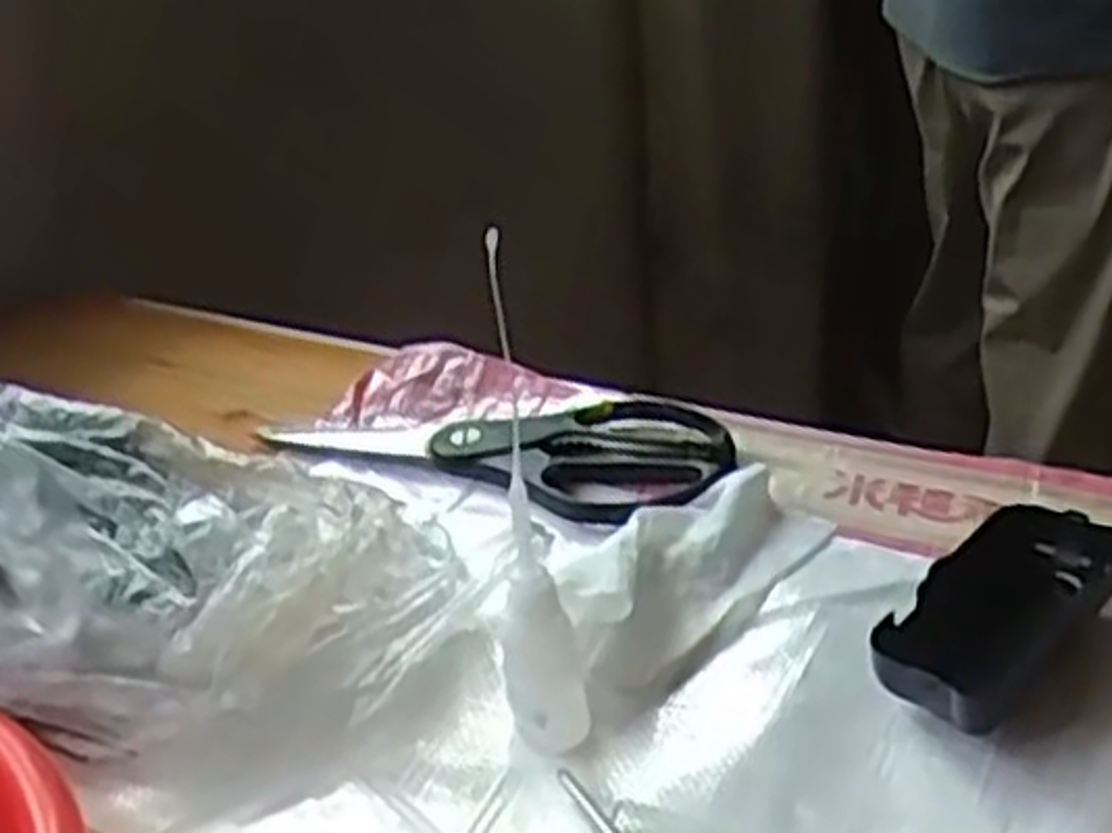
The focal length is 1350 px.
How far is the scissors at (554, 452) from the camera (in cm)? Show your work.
Opposite edges: (273, 446), (700, 410)
Real size across the view ~ 19.5 cm
Apparent size = sqrt((700 - 273)**2 + (446 - 410)**2) = 429 px
Distance from the camera = focal length * real size / apparent size = 1350 * 19.5 / 429 = 61.4 cm
